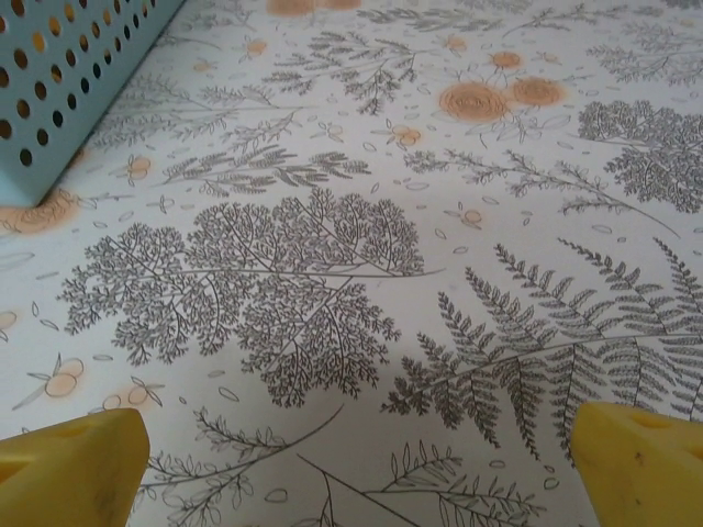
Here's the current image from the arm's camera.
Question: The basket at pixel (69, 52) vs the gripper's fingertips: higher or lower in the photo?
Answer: Higher.

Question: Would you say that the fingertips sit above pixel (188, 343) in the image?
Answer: No.

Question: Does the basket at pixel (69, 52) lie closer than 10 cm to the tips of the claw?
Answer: No.

